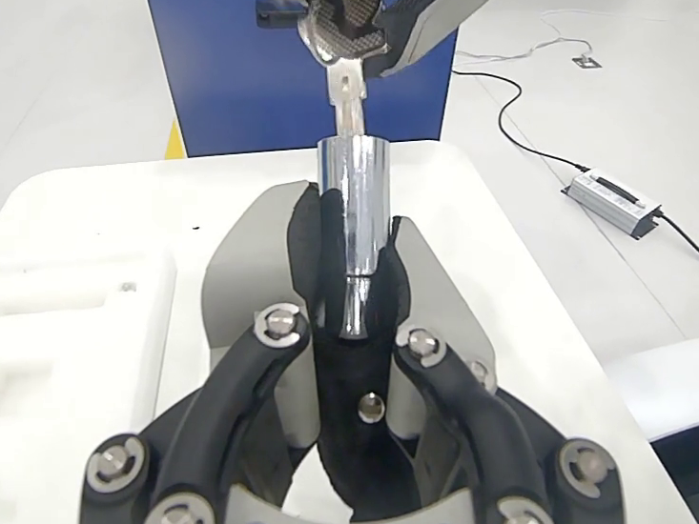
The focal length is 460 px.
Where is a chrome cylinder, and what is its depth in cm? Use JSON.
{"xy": [353, 166], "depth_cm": 11.3}
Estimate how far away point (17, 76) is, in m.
2.10
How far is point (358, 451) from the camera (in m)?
0.11
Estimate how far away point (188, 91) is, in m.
0.64
